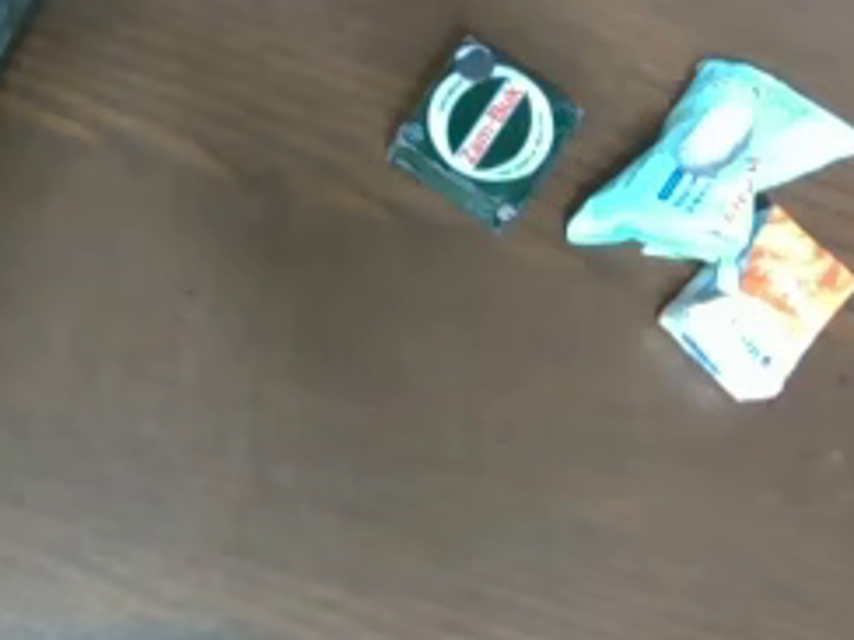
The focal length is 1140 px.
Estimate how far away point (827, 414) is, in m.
0.510
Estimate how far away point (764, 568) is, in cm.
48.8
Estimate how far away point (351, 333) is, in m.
0.488
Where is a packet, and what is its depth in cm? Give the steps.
Location: (747, 138)
Opposite edges: (655, 254), (793, 90)
Size in pixels = √((793 − 655)² + (254 − 90)²) = 214 px
Real size ≈ 9.7 cm
Depth = focal length × real size ÷ size in pixels = 1140 × 9.7 ÷ 214 = 51.7 cm
